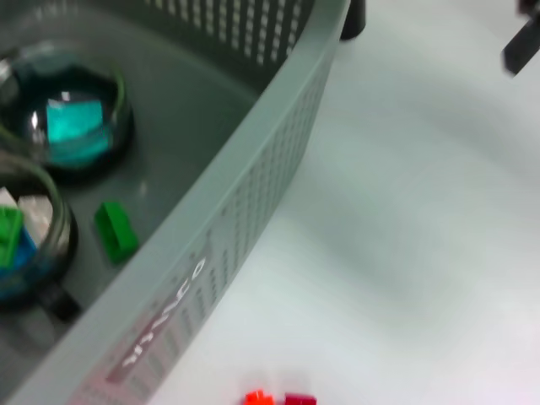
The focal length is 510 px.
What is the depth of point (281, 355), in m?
0.275
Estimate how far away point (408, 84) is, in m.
0.360
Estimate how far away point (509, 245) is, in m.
0.312
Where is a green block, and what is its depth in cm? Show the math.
Location: (119, 240)
Opposite edges: (100, 238), (130, 225)
Size in the image = sqrt((130 - 100)^2 + (238 - 225)^2) = 33 px
True size: about 1.9 cm
Distance from the camera = focal length * true size / size in the image = 510 * 1.9 / 33 = 29.4 cm
